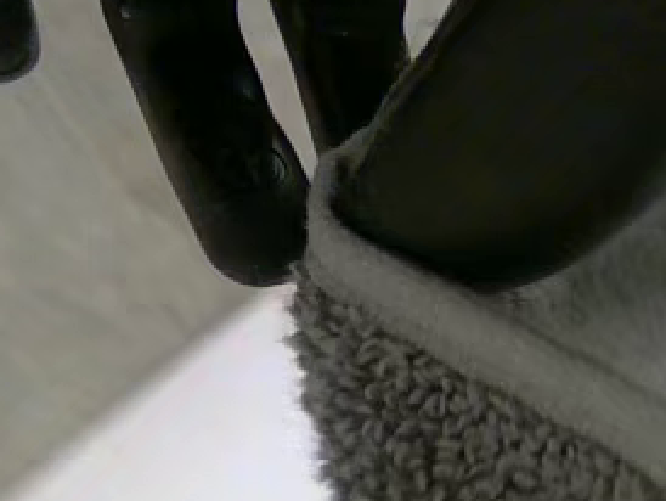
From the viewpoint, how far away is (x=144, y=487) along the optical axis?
0.514 m

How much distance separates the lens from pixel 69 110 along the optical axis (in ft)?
2.086

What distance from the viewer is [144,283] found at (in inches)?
25.97

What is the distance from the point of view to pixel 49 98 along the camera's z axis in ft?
2.062

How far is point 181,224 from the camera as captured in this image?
0.679m

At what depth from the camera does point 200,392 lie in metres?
0.601

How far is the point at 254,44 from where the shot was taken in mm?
724

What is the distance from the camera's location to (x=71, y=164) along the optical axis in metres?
0.635

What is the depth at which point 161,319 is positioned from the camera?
665mm
